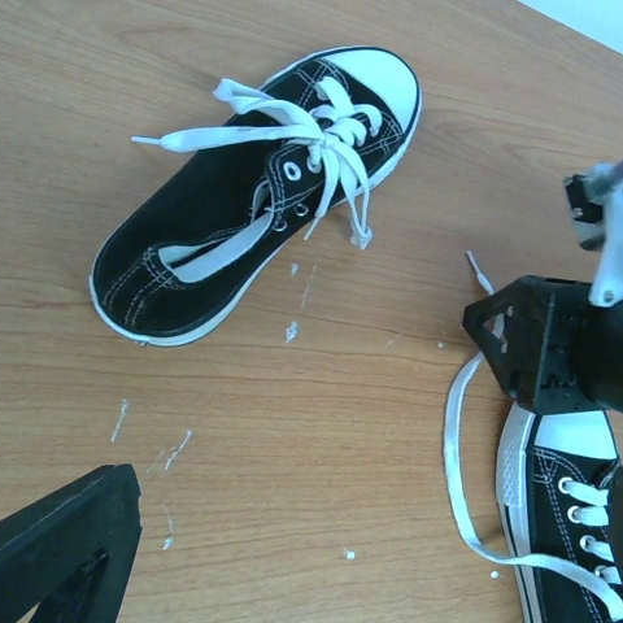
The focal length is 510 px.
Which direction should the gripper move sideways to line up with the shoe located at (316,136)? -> left
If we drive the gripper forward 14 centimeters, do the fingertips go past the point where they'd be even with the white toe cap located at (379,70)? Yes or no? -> no
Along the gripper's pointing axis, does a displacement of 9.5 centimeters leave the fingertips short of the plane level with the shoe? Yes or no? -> yes
